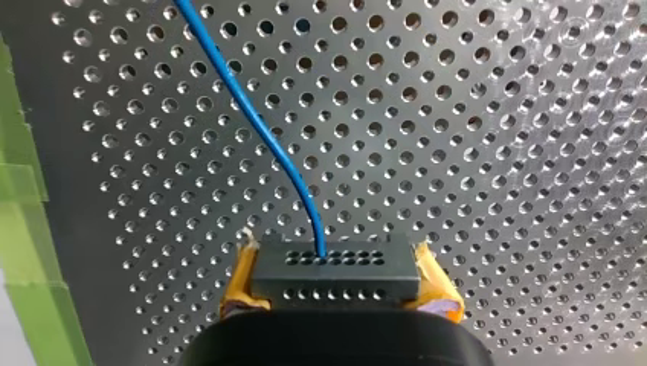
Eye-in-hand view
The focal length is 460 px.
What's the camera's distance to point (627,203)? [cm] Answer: Roughly 30.8 centimeters from the viewpoint.
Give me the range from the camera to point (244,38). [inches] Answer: The camera is 10.0 inches from point (244,38).
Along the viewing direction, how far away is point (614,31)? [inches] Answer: Somewhere near 10.1 inches.
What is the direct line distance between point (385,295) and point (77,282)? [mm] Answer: Estimated: 288 millimeters.
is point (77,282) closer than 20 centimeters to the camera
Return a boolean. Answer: False
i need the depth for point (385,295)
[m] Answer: Somewhere near 0.112 meters.
